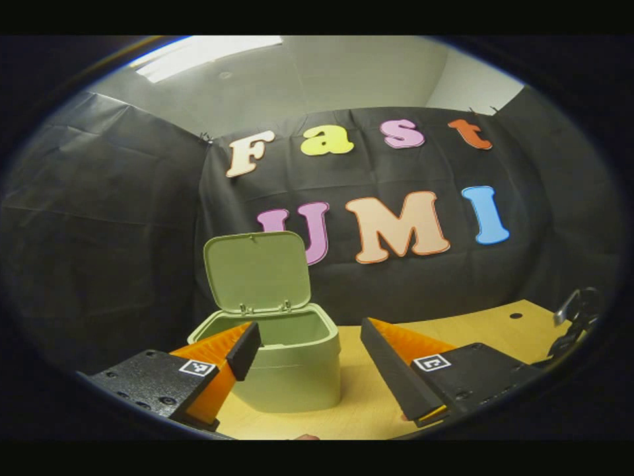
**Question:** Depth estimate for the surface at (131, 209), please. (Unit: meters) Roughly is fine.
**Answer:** 0.54 meters

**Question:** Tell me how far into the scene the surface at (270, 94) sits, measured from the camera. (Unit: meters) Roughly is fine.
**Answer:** 1.49 meters

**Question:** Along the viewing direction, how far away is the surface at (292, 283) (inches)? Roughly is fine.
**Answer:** 15 inches

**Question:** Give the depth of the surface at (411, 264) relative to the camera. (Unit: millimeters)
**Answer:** 666 millimeters

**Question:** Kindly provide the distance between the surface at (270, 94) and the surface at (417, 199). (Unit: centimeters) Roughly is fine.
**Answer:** 180 centimeters

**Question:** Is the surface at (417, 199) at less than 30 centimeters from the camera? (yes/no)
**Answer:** no

